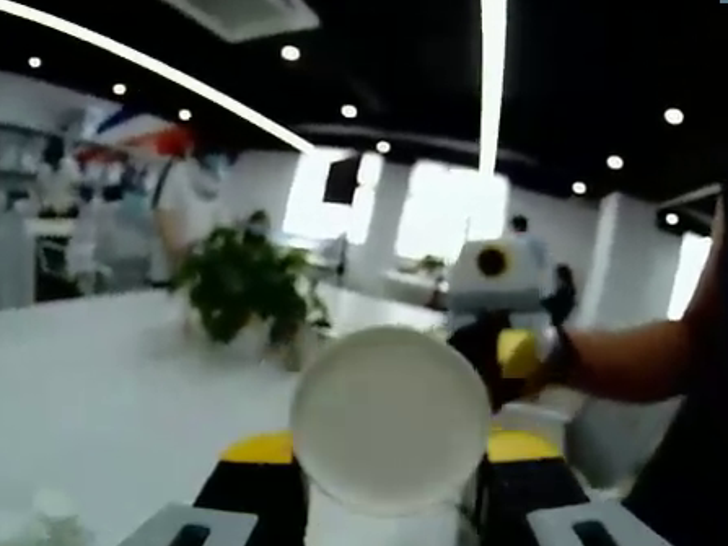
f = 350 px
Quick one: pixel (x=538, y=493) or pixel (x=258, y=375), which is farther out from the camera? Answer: pixel (x=258, y=375)
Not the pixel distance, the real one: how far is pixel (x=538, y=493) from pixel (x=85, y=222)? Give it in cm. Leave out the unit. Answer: 289.2
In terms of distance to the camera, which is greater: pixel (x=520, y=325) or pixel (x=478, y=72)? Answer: pixel (x=478, y=72)
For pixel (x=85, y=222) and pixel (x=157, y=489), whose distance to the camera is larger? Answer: pixel (x=85, y=222)
